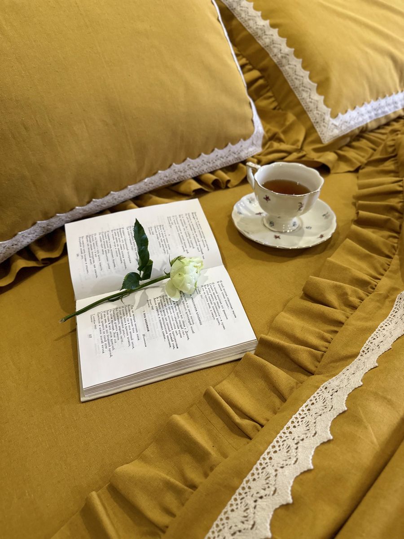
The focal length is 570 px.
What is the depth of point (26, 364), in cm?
64.8
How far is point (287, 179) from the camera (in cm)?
80.1
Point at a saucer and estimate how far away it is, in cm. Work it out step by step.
Position in the image: (294, 239)
Edge pixels: (232, 220), (334, 229)
Size in pixels = sqrt((334 - 232)^2 + (229 - 220)^2) = 102 px
Real size ≈ 14.5 cm
Distance = focal length * real size / size in pixels = 570 * 14.5 / 102 = 81.0 cm
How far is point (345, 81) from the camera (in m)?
0.890
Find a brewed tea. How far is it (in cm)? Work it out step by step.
Position in the image: (286, 187)
Edge pixels: (262, 183), (309, 190)
Size in pixels = sqrt((309 - 262)^2 + (190 - 183)^2) = 48 px
Real size ≈ 6.7 cm
Distance = focal length * real size / size in pixels = 570 * 6.7 / 48 = 79.6 cm
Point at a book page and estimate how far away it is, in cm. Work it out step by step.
Position in the image: (159, 329)
Edge pixels: (80, 351), (241, 306)
Size in pixels = sqrt((241 - 80)^2 + (351 - 306)^2) = 167 px
Real size ≈ 19.8 cm
Distance = focal length * real size / size in pixels = 570 * 19.8 / 167 = 67.6 cm
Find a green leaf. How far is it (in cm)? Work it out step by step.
Position in the image: (142, 246)
Edge pixels: (137, 219), (146, 277)
Size in pixels = sqrt((146 - 137)^2 + (277 - 219)^2) = 59 px
Real size ≈ 7.3 cm
Distance = focal length * real size / size in pixels = 570 * 7.3 / 59 = 70.5 cm
